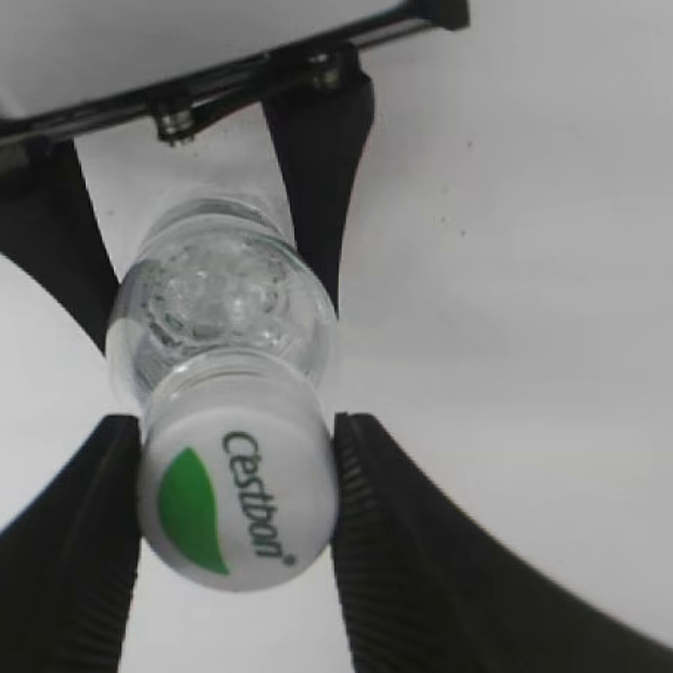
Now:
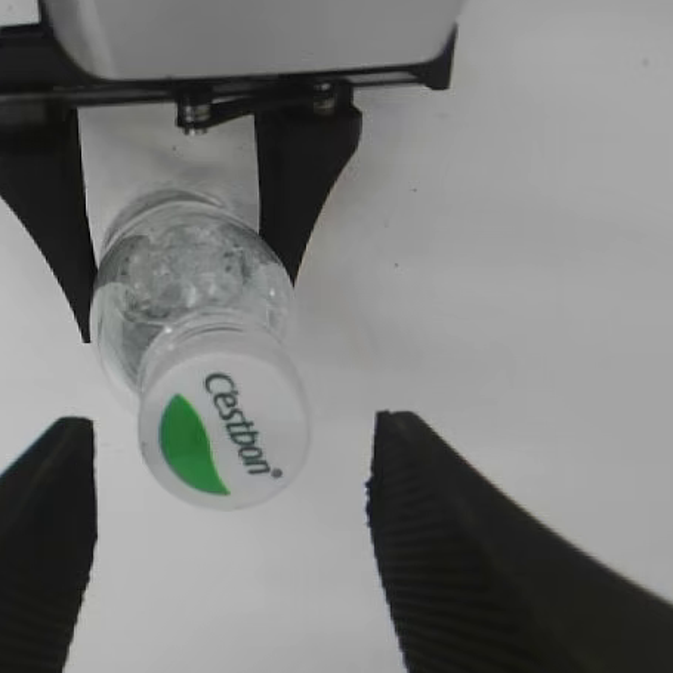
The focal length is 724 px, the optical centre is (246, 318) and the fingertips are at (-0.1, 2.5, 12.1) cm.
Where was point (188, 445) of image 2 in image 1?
[190, 514]
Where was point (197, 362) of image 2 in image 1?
[205, 419]
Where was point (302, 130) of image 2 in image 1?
[307, 115]
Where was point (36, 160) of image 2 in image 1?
[21, 206]
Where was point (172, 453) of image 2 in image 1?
[170, 520]
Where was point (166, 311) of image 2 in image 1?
[185, 343]
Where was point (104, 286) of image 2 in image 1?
[114, 324]
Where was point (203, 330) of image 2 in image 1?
[215, 374]
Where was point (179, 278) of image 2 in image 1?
[199, 304]
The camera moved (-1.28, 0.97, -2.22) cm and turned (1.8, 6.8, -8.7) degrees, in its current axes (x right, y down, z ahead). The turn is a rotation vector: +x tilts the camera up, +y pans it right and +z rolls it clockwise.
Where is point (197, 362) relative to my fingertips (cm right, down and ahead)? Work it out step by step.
In image 1: (205, 419)
Lens distortion: small
Without the rotation = (205, 419) rotated by (-1.8, -6.8, 8.7) degrees = (101, 430)
Disparity in x = 101 - 197 = -96 px
Pixels from centre = 101 - 246 = -145 px
Depth = (focal length * move right - pixels from centre * move ahead) / disparity = (724 * (-1.28) - (-145) * (-2.22)) / (-96) = (-926.72 - 321.9) / (-96) = -1248.62 / (-96) = 13.0 cm
Right of the camera = (x - centre x) * depth / focal length = (197 - 246) * 13.0 / 724 = -0.9 cm
Down from the camera = (y - centre y) * depth / focal length = (362 - 318) * 13.0 / 724 = 0.8 cm
From the fingertips = (right, down, depth) - fingertips = (-0.9, 0.8, 13.0) - (-0.1, 2.5, 12.1) = (-0.8, -1.7, 0.9) cm
Between the fingers? no
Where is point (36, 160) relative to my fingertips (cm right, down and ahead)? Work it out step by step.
In image 1: (21, 206)
Lens distortion: small
Without the rotation = (21, 206) rotated by (-1.8, -6.8, 8.7) degrees = (-57, 184)
Disparity in x = -57 - 36 = -93 px
Pixels from centre = -57 - 246 = -303 px
Depth = (focal length * move right - pixels from centre * move ahead) / disparity = (724 * (-1.28) - (-303) * (-2.22)) / (-93) = (-926.72 - 672.66) / (-93) = -1599.38 / (-93) = 17.2 cm
Right of the camera = (x - centre x) * depth / focal length = (36 - 246) * 17.2 / 724 = -5.0 cm
Down from the camera = (y - centre y) * depth / focal length = (160 - 318) * 17.2 / 724 = -3.8 cm
From the fingertips = (right, down, depth) - fingertips = (-5.0, -3.8, 17.2) - (-0.1, 2.5, 12.1) = (-4.9, -6.3, 5.1) cm
Between the fingers? no
